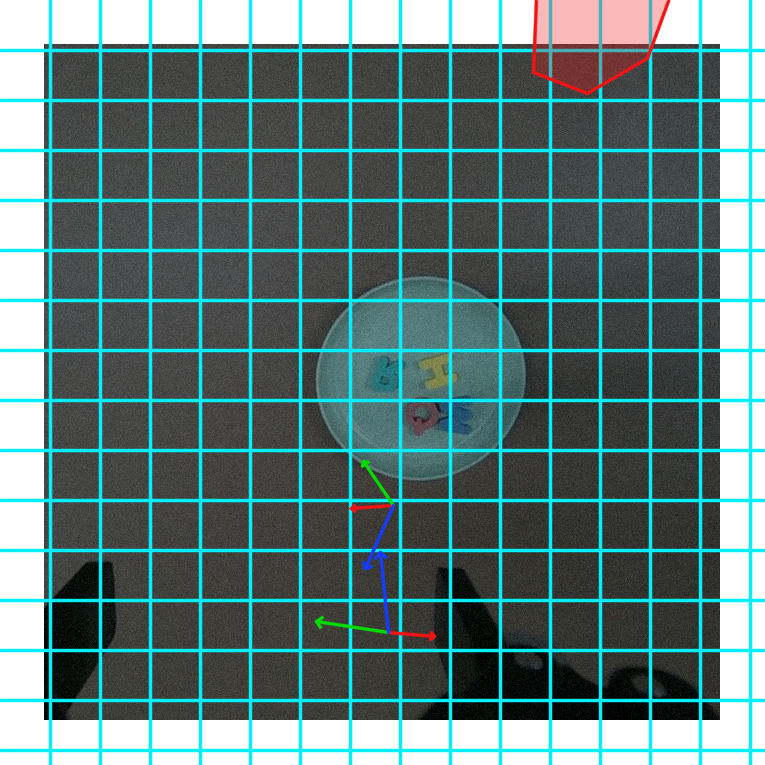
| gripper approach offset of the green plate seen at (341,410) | 0.393 m. |
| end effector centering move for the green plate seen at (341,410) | Right: 0.042 m, up: 0.005 m. |
